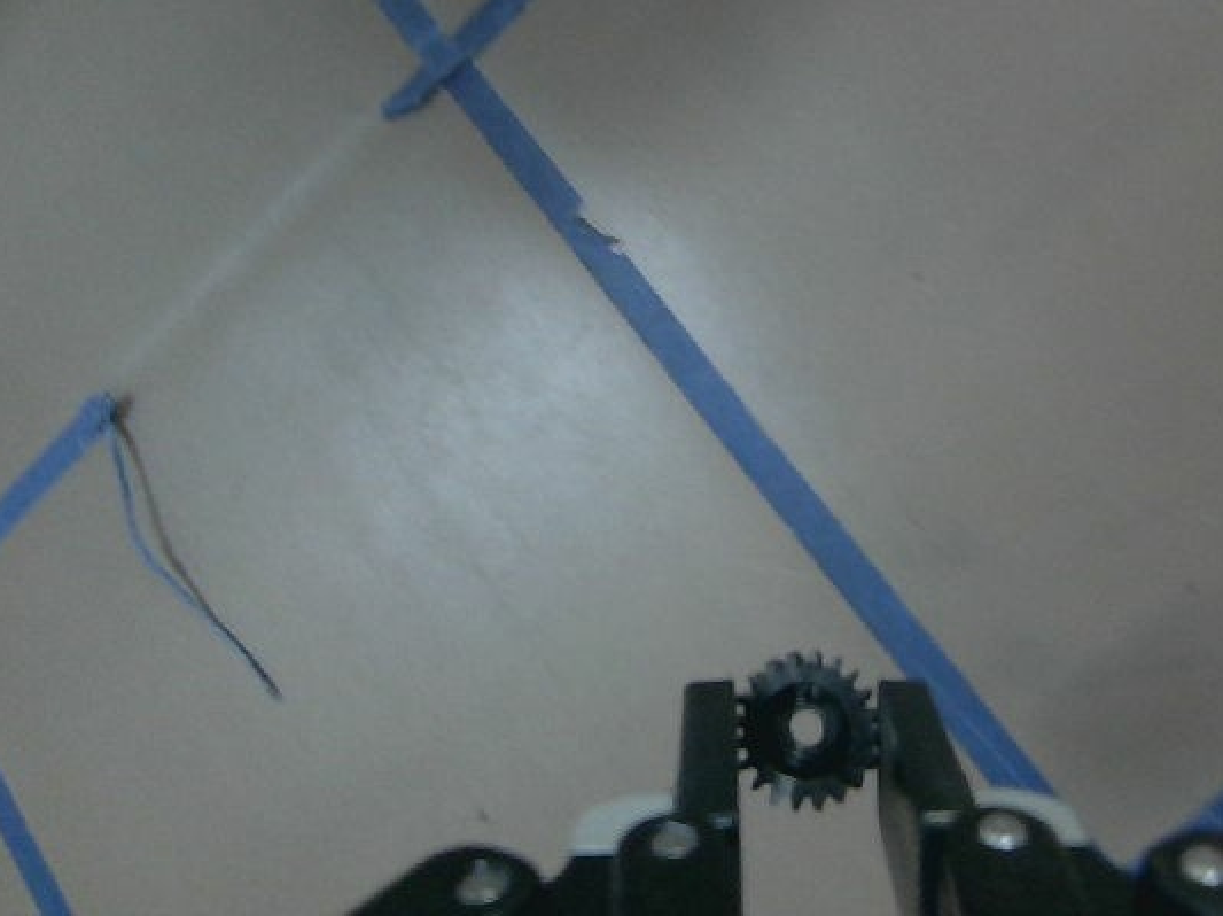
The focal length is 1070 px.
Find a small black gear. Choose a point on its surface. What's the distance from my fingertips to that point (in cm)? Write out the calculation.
Where the fingertips would meet: pixel (805, 749), depth ≈ 16.0 cm
Small black gear: pixel (806, 733), depth ≈ 14.7 cm
Forward = object depth - fingertip depth = 14.7 - 16.0 = -1.3 cm
Right of the fingertips ≈ -0.1 cm
Down from the fingertips ≈ -0.7 cm
Total distance = √(forward² + right² + down²) = √((-1.3)² + (-0.1)² + (-0.7)²) = 1.5 cm
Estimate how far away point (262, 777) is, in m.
0.280
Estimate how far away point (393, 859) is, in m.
0.267
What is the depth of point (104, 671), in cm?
29.8
